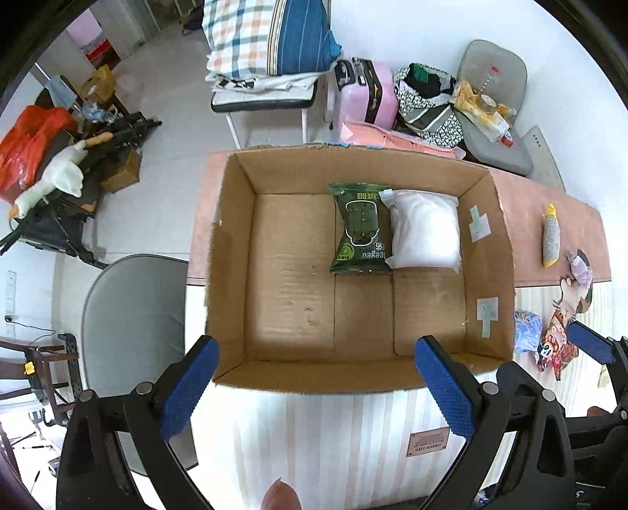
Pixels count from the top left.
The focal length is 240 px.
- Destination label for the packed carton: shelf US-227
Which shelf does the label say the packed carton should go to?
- The carton should go to shelf US-227.
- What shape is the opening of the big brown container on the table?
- Roughly rectangular
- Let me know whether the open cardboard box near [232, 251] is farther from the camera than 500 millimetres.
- No.
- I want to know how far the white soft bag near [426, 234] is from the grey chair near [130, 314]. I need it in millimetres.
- The real-world distance between the white soft bag near [426, 234] and the grey chair near [130, 314] is approximately 406 millimetres.
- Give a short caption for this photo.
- Two packages in an open cardboard box
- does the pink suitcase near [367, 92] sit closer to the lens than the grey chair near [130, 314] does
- No.
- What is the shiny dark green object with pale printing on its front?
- It is a sealed packet.
